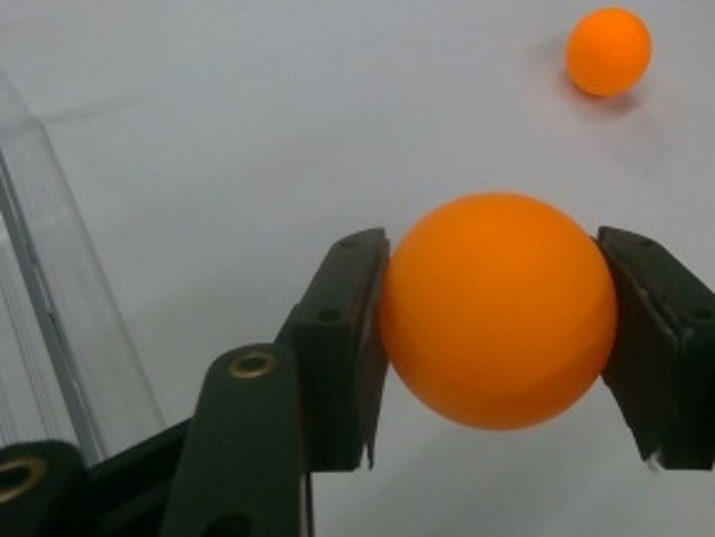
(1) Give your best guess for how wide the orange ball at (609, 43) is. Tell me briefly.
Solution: Around 37 mm, I'd say.
